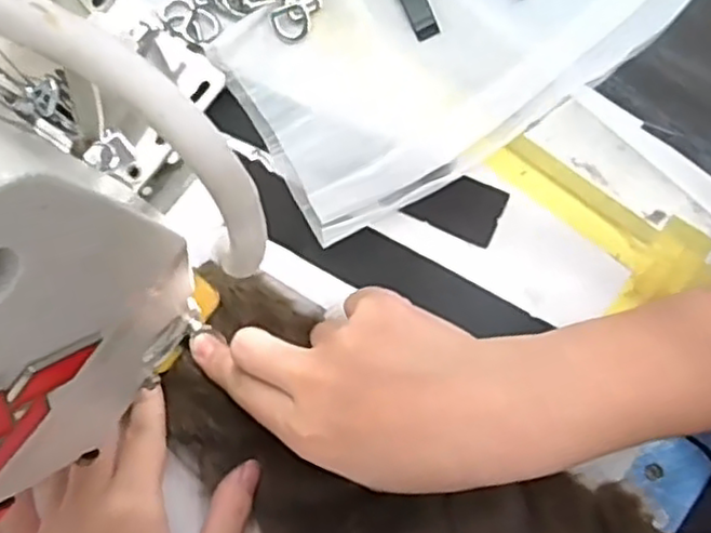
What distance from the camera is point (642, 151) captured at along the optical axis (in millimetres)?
367

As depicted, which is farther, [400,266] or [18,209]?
[400,266]

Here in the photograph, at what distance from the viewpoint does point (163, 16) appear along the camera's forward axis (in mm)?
374

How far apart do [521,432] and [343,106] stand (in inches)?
7.06

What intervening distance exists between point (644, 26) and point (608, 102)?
4.3cm

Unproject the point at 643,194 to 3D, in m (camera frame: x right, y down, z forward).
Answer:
(0.142, -0.036, 0.363)

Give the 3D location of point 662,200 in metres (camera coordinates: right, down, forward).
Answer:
(0.150, -0.032, 0.361)

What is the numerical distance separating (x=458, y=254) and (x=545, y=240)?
4.3cm

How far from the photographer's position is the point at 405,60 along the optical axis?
0.369 meters

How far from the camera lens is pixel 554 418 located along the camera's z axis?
27.5 centimetres

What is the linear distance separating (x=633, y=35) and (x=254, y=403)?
261mm

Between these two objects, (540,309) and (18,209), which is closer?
(18,209)

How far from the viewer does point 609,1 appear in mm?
373

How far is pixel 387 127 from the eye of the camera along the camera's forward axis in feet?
1.175

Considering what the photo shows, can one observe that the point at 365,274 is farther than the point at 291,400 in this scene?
Yes

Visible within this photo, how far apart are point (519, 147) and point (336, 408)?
0.533ft

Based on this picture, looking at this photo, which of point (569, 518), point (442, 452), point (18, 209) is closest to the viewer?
point (18, 209)

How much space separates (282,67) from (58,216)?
0.259 metres

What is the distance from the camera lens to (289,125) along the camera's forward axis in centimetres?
36.3

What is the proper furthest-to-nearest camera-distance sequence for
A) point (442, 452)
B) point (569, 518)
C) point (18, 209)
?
1. point (569, 518)
2. point (442, 452)
3. point (18, 209)

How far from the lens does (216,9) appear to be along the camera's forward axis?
0.375 metres

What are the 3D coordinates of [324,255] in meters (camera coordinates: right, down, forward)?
(-0.015, -0.005, 0.361)

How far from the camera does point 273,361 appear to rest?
312 mm
